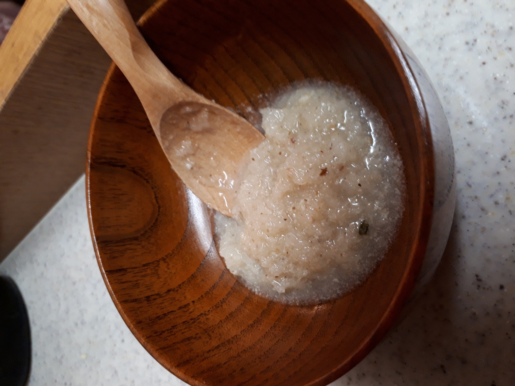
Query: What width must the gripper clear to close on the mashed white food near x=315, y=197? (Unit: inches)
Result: 3.0 inches.
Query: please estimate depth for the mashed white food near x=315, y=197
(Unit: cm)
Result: 15.3 centimetres.
